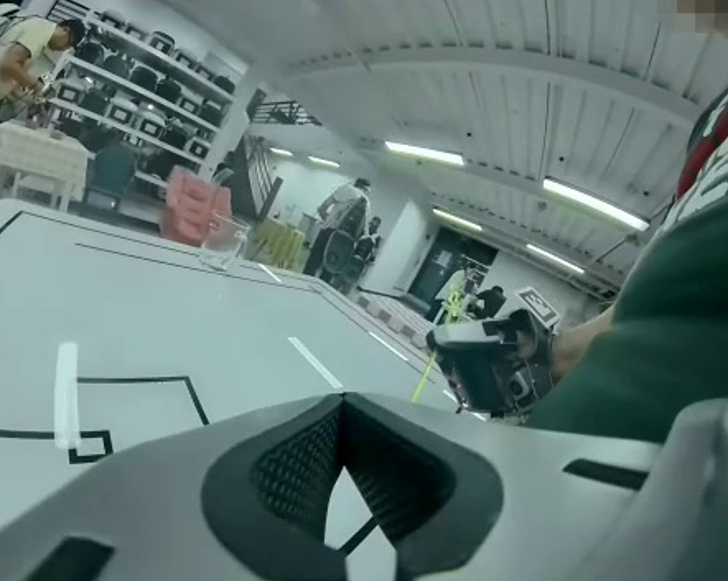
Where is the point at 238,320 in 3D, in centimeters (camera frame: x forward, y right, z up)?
(32.8, -17.9, -4.4)

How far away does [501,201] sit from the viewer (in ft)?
13.70

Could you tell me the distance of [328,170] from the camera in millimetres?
4699

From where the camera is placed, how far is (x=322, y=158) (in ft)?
15.46

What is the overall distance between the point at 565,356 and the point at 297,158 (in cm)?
569.8

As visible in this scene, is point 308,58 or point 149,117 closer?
point 149,117

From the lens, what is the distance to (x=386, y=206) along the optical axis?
4792mm

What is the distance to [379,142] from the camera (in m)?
4.17

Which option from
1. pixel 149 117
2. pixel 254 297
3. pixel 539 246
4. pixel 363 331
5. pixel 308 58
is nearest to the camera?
pixel 254 297

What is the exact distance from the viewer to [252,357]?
27.6 cm

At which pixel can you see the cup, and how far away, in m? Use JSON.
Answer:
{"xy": [221, 244], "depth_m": 0.410}

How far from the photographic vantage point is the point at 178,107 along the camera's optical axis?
6.066 feet

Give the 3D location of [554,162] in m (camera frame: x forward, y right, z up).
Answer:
(2.372, 2.275, 1.467)

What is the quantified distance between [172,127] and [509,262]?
21.289 ft

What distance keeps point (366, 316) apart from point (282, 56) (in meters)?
3.94

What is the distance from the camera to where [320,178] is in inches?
187.08

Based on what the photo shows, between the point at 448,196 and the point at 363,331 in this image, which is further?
the point at 448,196

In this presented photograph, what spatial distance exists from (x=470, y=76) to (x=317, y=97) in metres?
2.68

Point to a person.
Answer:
(2, 66)
